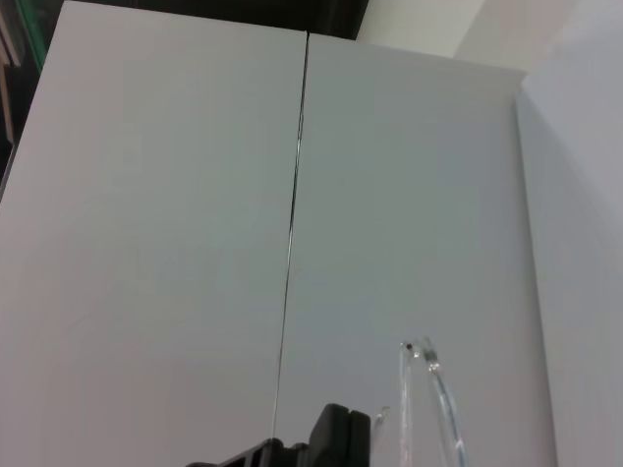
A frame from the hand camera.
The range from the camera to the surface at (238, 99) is 92.5 cm.
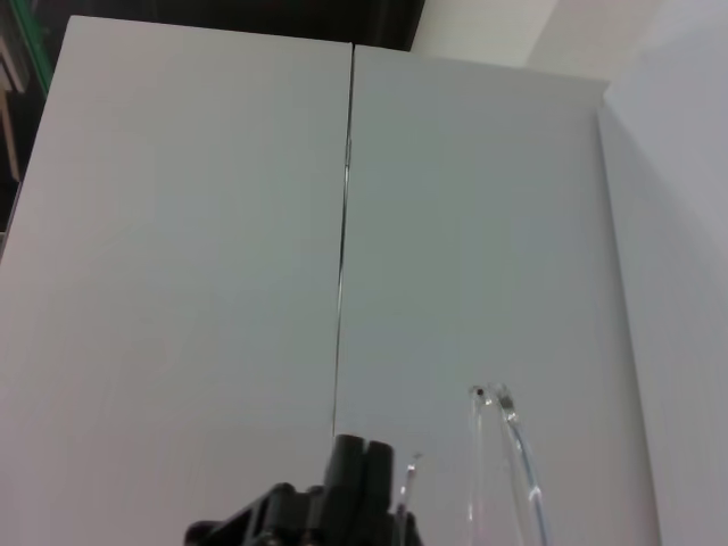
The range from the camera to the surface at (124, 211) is 85.0 cm.
